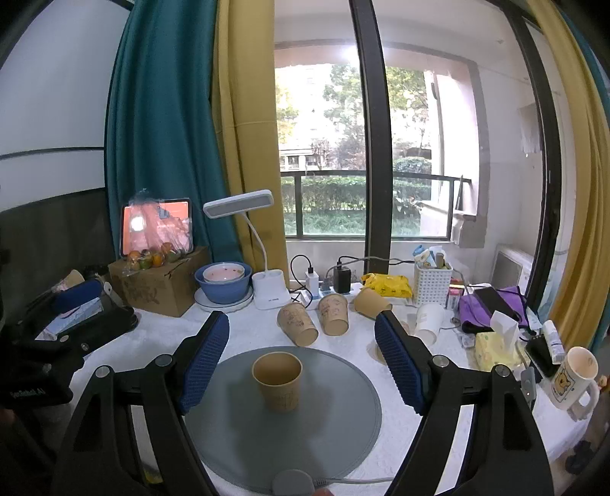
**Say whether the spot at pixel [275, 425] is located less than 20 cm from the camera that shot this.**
no

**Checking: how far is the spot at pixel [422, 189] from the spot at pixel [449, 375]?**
A string stretched from the spot at pixel [422, 189] to the spot at pixel [449, 375] would measure 232.3 cm.

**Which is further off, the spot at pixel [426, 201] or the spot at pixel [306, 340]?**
Of the spot at pixel [426, 201] and the spot at pixel [306, 340], the one farther from the camera is the spot at pixel [426, 201].

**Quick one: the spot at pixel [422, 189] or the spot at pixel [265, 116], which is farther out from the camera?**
Comparing how far the spot at pixel [265, 116] and the spot at pixel [422, 189] are from the camera, the farther is the spot at pixel [422, 189].

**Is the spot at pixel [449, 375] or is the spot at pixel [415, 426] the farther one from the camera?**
Between the spot at pixel [415, 426] and the spot at pixel [449, 375], the one that lies farther from the camera is the spot at pixel [415, 426].

